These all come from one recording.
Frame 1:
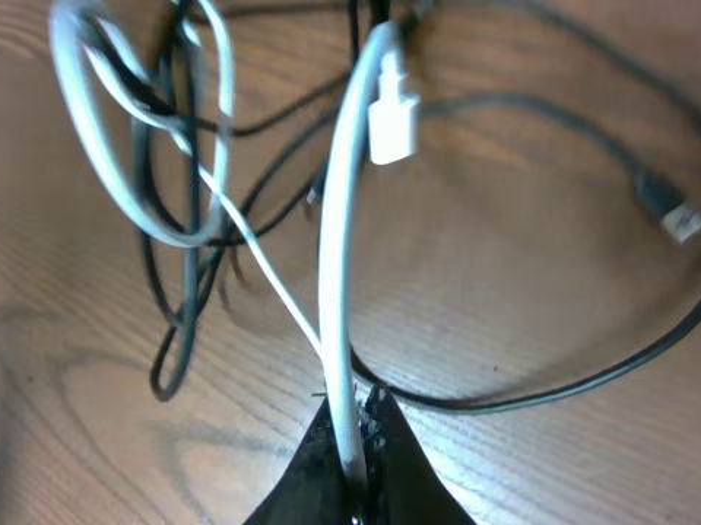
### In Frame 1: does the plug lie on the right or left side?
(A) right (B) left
A

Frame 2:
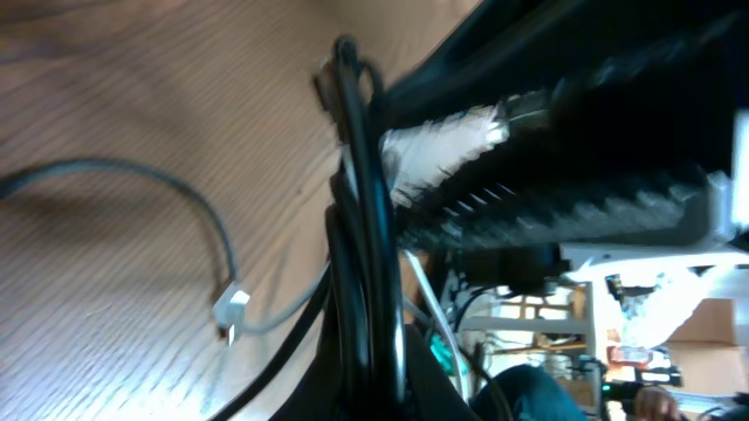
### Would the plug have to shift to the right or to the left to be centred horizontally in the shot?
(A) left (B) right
B

